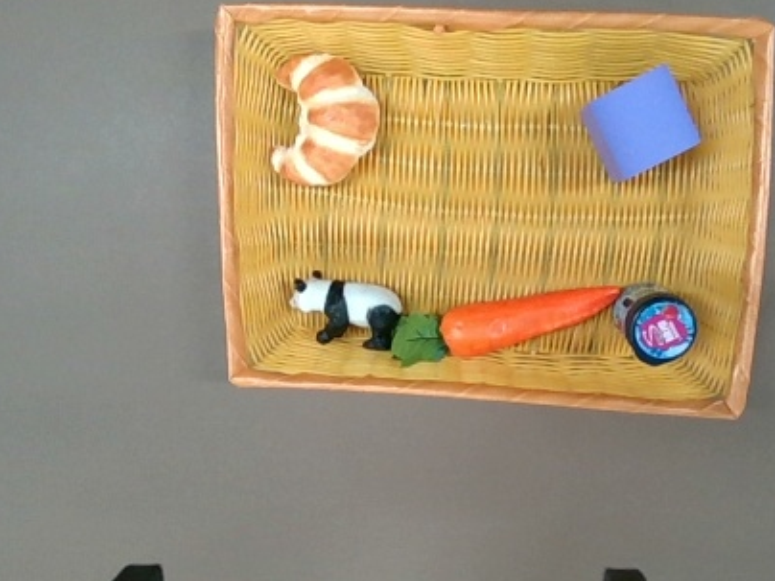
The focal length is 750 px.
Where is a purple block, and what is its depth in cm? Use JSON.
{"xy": [641, 121], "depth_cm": 51.9}
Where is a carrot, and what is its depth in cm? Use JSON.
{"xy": [530, 319], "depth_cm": 58.9}
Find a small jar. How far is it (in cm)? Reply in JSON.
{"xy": [657, 328], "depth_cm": 52.1}
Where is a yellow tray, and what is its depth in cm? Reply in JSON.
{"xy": [492, 23], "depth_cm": 52.4}
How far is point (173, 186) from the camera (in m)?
0.624
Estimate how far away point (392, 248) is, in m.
0.616
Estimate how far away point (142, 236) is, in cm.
63.3
